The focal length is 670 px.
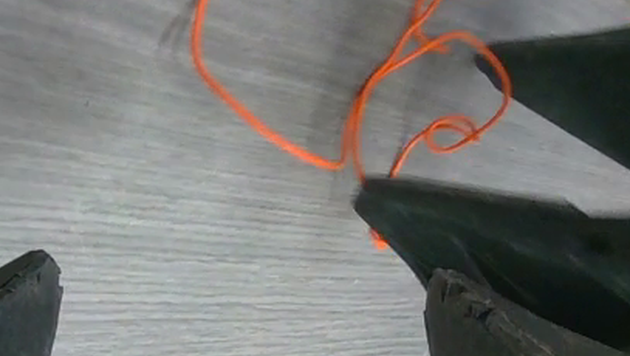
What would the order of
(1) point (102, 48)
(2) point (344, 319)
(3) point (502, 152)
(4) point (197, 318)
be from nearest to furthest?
(1) point (102, 48) → (4) point (197, 318) → (2) point (344, 319) → (3) point (502, 152)

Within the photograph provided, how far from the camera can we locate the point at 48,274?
5.34 inches

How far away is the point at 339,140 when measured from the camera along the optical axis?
0.241 meters

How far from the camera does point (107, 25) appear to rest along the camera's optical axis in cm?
17.1

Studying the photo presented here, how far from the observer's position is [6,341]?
11.1 centimetres

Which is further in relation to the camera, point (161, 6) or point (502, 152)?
point (502, 152)

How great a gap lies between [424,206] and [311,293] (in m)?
0.082

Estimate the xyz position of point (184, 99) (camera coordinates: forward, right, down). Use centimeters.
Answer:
(19.4, -3.8, -2.3)

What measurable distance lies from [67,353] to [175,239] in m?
0.048

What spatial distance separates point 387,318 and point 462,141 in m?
0.083

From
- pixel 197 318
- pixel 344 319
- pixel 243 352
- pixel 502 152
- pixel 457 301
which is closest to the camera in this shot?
pixel 457 301

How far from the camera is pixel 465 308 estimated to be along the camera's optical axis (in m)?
0.122

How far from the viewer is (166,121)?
192 mm

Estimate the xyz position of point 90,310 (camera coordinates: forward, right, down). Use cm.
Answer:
(19.8, -6.9, 4.0)

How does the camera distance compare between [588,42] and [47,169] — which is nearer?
[47,169]

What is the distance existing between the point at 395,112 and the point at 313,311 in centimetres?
8.4

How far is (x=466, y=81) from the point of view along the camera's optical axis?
274 mm

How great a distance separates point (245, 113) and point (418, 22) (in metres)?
0.077

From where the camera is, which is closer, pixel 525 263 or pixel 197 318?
pixel 525 263

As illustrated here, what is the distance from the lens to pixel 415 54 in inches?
9.86

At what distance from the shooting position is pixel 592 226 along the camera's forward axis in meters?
0.163

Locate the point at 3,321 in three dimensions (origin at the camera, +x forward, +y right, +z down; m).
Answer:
(0.109, -0.053, 0.024)

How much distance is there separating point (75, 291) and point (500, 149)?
0.197 m
